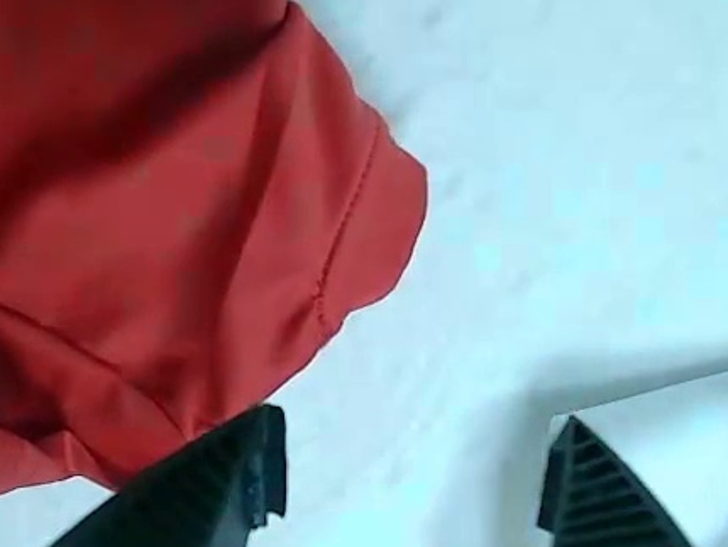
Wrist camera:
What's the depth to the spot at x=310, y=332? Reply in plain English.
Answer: The distance from the camera to the spot at x=310, y=332 is 0.241 m.
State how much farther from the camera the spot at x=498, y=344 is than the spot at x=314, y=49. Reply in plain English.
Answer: From the viewpoint, the spot at x=498, y=344 is farther than the spot at x=314, y=49 by approximately 0.041 m.
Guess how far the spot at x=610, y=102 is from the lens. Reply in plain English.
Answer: The range from the camera to the spot at x=610, y=102 is 0.251 m.
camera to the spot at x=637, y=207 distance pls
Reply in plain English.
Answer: Seen from the camera, the spot at x=637, y=207 lies at a depth of 0.261 m.
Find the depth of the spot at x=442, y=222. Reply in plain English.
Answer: In this image, the depth of the spot at x=442, y=222 is roughly 0.249 m.
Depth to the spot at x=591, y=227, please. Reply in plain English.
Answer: The estimated depth of the spot at x=591, y=227 from the camera is 0.260 m.
